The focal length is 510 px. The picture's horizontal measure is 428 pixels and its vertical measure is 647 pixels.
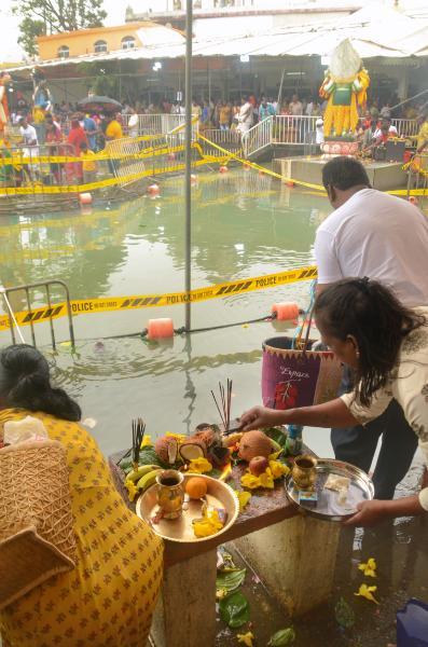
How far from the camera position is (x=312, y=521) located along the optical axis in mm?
2428

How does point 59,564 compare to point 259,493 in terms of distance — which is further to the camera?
point 259,493

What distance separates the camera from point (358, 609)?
264cm

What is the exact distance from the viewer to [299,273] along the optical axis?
662cm

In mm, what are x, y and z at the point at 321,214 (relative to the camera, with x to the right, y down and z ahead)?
(2533, -2571, 12078)

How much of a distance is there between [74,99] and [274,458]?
32.7 meters

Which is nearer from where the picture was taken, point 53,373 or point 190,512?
point 190,512

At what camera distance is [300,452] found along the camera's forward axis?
2.66 metres

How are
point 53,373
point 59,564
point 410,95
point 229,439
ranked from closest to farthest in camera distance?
point 59,564 < point 229,439 < point 53,373 < point 410,95

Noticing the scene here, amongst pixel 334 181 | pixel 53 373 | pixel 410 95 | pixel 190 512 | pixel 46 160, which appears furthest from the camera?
pixel 410 95

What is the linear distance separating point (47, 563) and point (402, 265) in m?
2.22

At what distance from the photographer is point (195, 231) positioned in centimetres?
1067

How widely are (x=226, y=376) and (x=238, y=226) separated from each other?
6512 mm

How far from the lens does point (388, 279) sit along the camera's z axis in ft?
9.20

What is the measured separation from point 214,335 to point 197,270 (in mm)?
2546

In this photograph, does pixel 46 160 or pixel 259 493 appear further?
pixel 46 160

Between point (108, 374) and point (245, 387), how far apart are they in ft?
4.48

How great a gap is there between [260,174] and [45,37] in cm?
2325

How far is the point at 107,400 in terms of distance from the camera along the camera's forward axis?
4.64 meters

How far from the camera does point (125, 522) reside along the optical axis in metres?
1.88

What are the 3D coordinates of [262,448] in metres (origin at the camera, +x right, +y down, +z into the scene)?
(0.24, 0.61, 2.53)

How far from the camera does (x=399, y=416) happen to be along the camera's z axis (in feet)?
9.67

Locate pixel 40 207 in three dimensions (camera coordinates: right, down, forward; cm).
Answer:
(-422, -282, 1251)
